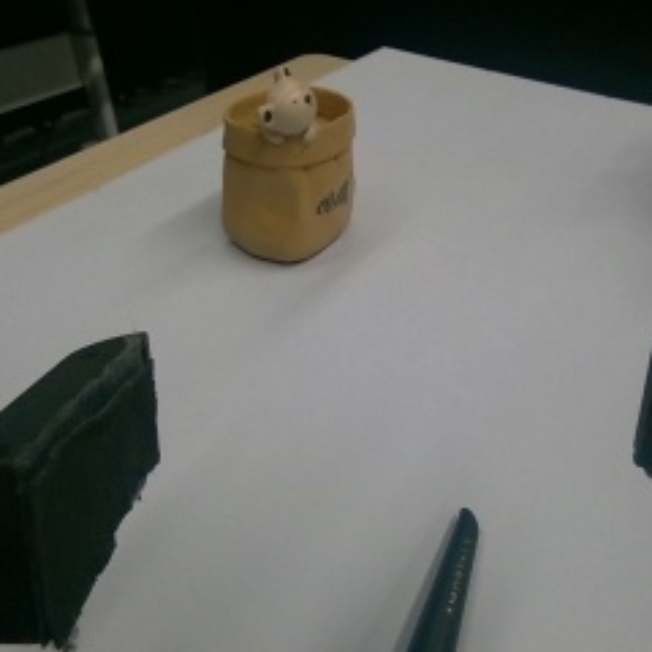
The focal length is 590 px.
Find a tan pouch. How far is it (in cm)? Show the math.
Position in the image: (286, 186)
Endpoints: (224, 175), (351, 175)
Size in the image = 351 − 224 = 127 px
Actual size ≈ 7.3 cm
Distance from the camera = focal length × actual size / size in the image = 590 × 7.3 / 127 = 33.9 cm
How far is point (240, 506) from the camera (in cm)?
22.9
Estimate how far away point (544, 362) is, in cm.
29.4
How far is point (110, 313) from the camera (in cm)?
31.3
